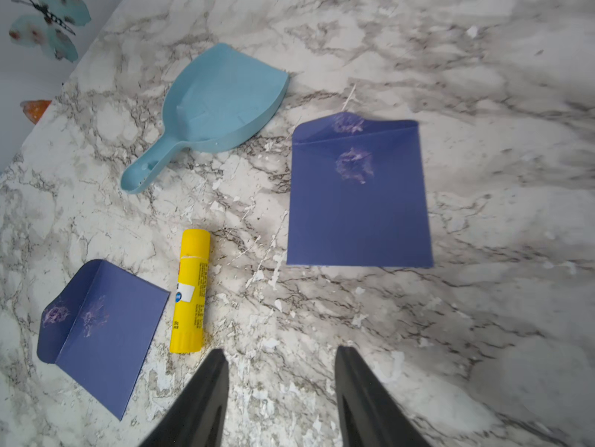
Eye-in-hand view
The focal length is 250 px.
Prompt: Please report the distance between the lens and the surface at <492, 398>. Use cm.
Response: 16.0cm

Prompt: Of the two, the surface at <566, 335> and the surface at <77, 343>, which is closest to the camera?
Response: the surface at <566, 335>

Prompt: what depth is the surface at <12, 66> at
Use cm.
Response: 40.9cm

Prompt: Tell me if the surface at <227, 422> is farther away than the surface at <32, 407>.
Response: no

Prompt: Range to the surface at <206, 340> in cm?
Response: 21.4cm

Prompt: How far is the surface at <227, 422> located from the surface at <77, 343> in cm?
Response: 19.0cm

